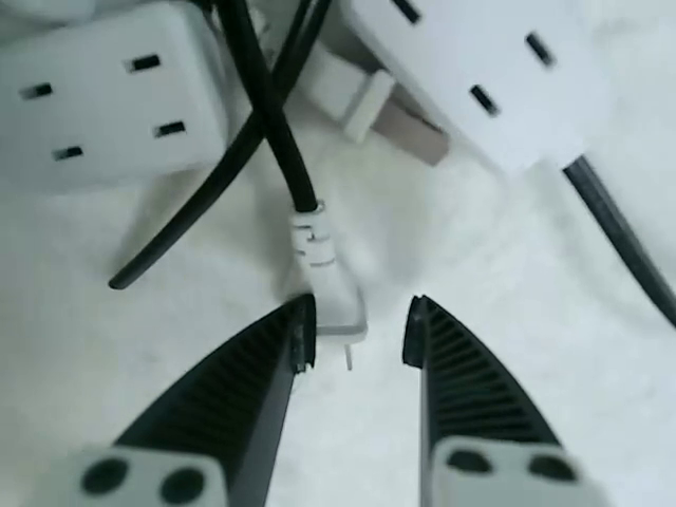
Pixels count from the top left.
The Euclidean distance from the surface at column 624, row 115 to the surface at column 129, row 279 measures 13 cm.
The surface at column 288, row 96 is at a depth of 10 cm.
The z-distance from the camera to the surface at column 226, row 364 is 10 cm.
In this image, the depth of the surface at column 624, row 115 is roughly 11 cm.
